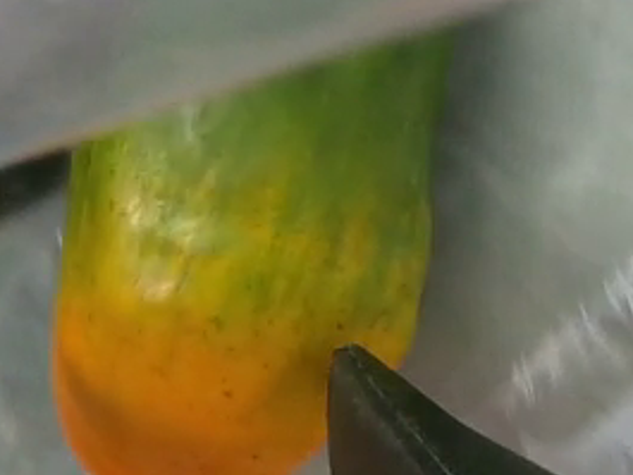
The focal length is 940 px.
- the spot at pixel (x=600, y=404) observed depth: 17.3 centimetres
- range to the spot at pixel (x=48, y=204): 24.0 centimetres
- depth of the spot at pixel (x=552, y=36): 17.3 centimetres
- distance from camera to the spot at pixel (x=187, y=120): 14.8 centimetres
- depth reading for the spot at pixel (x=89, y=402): 15.7 centimetres
